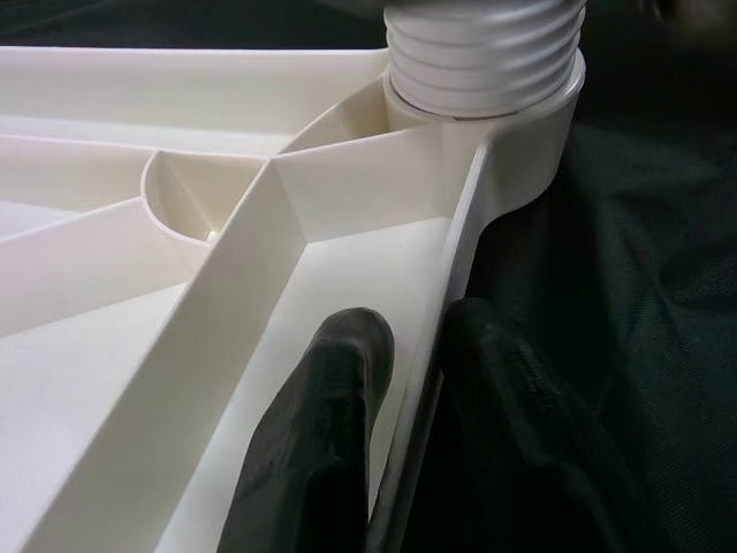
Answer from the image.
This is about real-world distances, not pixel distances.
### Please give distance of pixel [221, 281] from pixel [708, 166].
Around 135 mm, point to point.

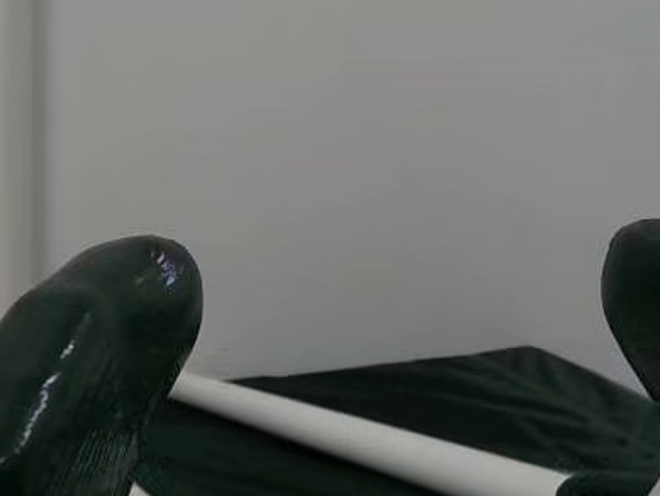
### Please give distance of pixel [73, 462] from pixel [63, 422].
Around 5 mm, point to point.

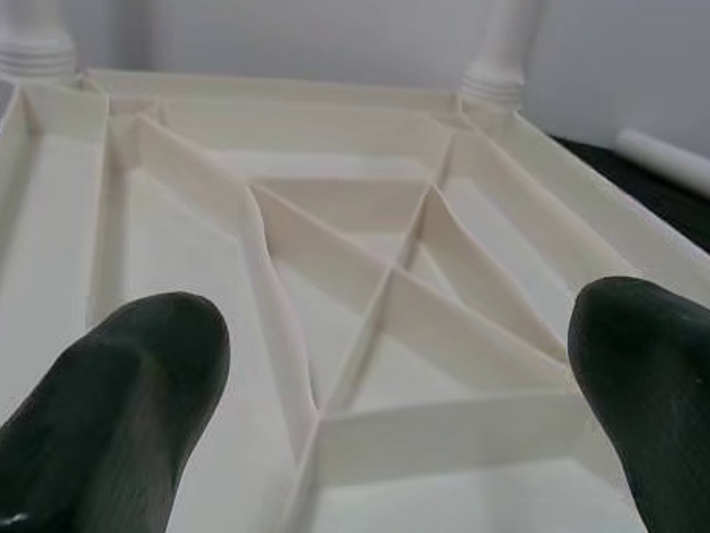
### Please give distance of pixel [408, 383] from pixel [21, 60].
Around 288 mm, point to point.

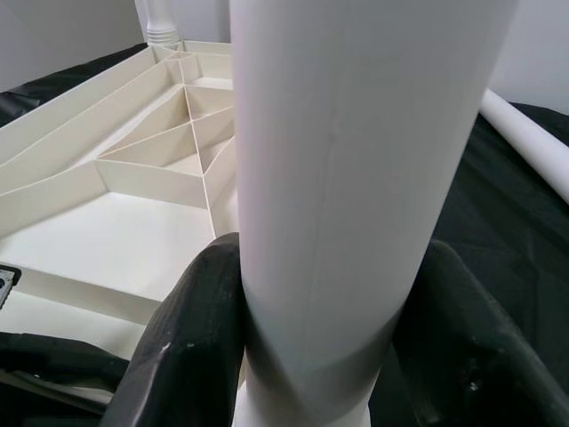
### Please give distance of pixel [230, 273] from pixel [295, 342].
Around 17 mm, point to point.

